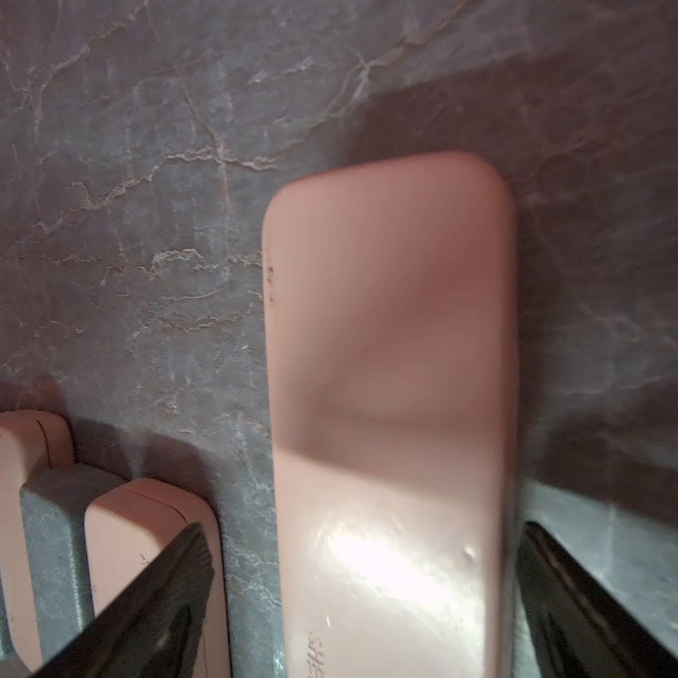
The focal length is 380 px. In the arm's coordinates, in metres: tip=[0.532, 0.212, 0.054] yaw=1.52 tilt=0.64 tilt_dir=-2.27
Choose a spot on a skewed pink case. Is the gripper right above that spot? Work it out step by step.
Skewed pink case: pixel (387, 241)
Where the gripper would land: (381, 530)
Offset right in the image ≈ 0.000 m
Offset up in the image ≈ 0.071 m
Image right, in the arm's axes = (cos(yaw), sin(yaw)) = (cos(1.52), sin(1.52)) = (0.051, 0.999)
Image up, in the arm's axes = (-sin(yaw), cos(yaw)) = (-0.999, 0.051)
Move = offset right × image right + offset up × image up = 0.000 × (0.051, 0.999) + 0.071 × (-0.999, 0.051) = (-0.071, 0.004) m
Target = tip + move = (0.532, 0.212) + (-0.071, 0.004) = (0.461, 0.216) m
Length of the move = √((-0.071)² + 0.004²) = 0.071 m
Lined up (within 0.02 m)? 0.071 ≥ 0.02, so no
